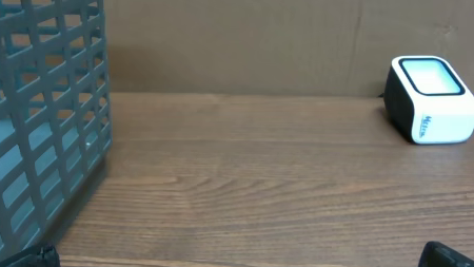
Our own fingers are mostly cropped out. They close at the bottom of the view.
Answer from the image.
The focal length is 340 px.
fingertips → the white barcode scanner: 18 in
